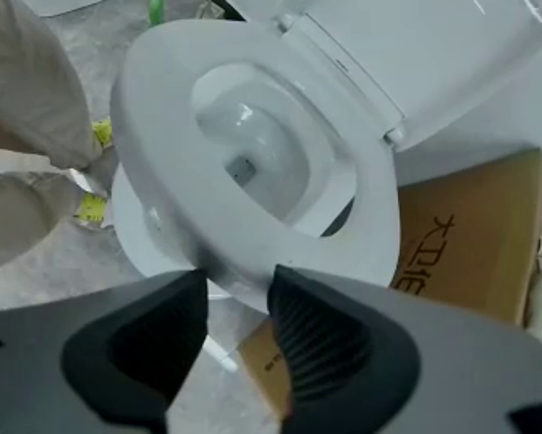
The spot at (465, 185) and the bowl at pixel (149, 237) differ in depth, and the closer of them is the bowl at pixel (149, 237).
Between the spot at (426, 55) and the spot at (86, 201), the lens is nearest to the spot at (426, 55).
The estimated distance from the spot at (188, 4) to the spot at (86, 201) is 95.5 cm.
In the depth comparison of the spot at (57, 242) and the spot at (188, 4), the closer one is the spot at (57, 242).
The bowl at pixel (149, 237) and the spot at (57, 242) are 52.2 cm apart.
